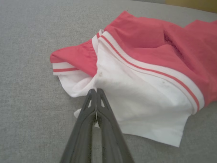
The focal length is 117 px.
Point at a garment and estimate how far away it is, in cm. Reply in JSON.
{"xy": [134, 96], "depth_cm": 11.3}
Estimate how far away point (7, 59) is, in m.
0.158
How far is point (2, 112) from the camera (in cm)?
12.4
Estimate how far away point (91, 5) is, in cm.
27.5
